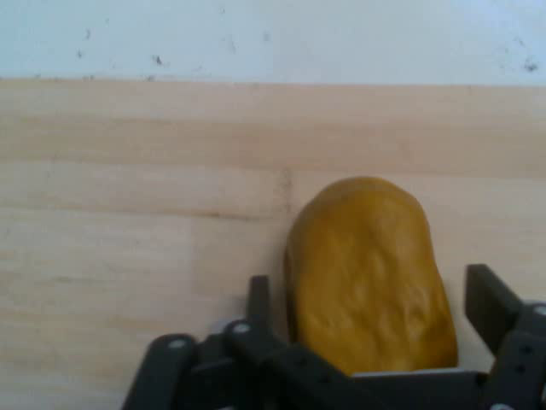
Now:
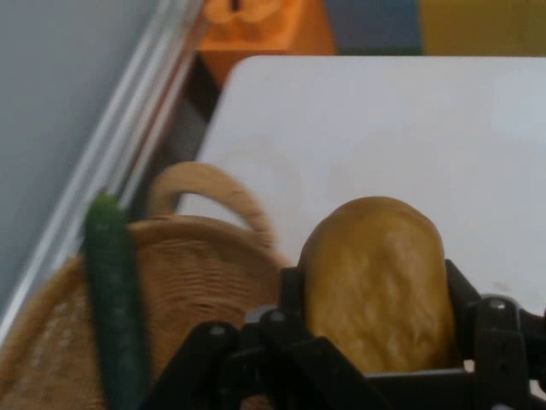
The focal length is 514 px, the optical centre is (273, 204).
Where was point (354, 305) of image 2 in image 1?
moved
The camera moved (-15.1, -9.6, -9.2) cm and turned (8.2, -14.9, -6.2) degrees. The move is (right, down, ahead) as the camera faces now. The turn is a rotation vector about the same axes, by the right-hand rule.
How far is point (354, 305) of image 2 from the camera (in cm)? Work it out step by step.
In image 1: it moved, so can't triangulate
Depth by eye ≈ 15.4 cm
